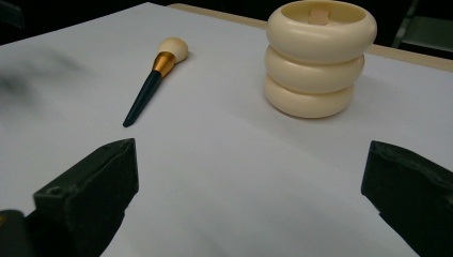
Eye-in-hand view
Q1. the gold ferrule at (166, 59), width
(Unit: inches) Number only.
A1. 1.1

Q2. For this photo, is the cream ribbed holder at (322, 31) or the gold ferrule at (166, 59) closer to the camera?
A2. cream ribbed holder

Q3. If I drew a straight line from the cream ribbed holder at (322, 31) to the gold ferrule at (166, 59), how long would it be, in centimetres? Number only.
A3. 22.1

